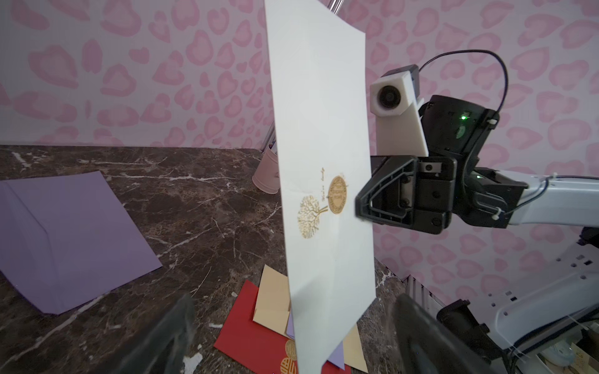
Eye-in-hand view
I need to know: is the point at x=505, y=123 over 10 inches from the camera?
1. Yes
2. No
1. Yes

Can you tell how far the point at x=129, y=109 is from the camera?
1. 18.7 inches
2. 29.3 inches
1. 18.7 inches

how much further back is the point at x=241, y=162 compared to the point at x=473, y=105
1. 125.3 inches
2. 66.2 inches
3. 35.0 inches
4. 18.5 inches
4. 18.5 inches

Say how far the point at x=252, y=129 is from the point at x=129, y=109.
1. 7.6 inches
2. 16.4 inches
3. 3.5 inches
2. 16.4 inches

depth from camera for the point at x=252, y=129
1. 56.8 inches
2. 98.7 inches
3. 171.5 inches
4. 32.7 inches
4. 32.7 inches

